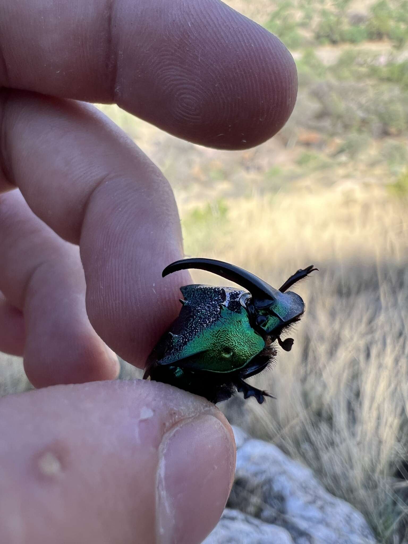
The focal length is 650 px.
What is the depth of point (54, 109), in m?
0.114
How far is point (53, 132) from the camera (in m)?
0.112
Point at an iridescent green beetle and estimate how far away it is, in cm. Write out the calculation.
Location: (224, 332)
Opposite edges: (164, 382), (313, 266)
Span in the image = sqrt((313 - 164)^2 + (382 - 266)^2) = 189 px
Physical span ≈ 2.4 cm
Distance = focal length * physical span / span in the image = 650 * 2.4 / 189 = 8.3 cm
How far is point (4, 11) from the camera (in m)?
0.107
